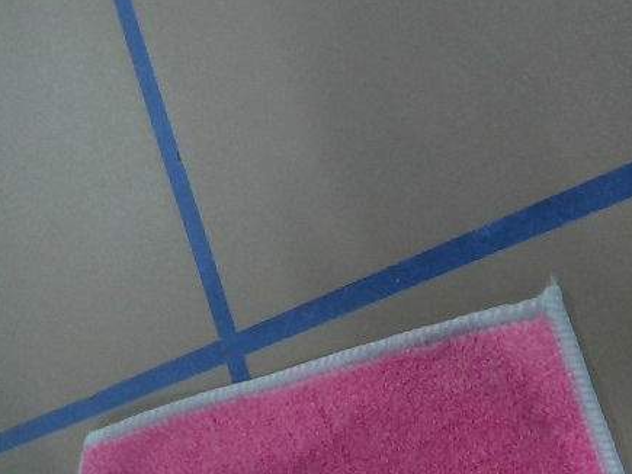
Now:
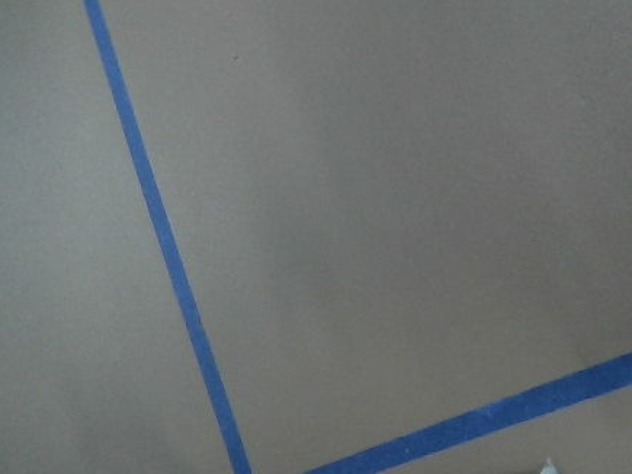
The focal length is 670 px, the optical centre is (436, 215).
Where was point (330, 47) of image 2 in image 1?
out of view
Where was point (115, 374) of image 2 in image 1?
[89, 221]
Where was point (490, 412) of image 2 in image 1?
[490, 231]
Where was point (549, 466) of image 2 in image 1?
[553, 284]
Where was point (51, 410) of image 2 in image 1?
[22, 264]
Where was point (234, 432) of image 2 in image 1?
[214, 273]
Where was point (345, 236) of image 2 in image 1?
[336, 52]
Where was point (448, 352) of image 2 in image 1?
[446, 170]
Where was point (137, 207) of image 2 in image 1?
[114, 39]
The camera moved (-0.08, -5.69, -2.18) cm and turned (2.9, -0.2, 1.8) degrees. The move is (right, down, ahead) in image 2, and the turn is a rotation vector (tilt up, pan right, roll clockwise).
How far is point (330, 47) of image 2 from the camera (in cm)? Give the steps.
Same point in image 1: out of view, so can't triangulate
Depth by eye: about 28.6 cm
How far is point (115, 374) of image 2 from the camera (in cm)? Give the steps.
Same point in image 1: (89, 221)
Lens distortion: small
Without the rotation = (89, 221) rotated by (-2.9, 0.2, -1.8) degrees = (92, 266)
Parallax in y = 266 - 374 = -108 px
Pixels from centre = 266 - 215 = 51 px
Depth = (focal length * move down - pixels from centre * move ahead) / parallax = (670 * (-5.69) - 51 * (-2.18)) / (-108) = (-3812.3 - (-111.18)) / (-108) = -3701.12 / (-108) = 34.3 cm
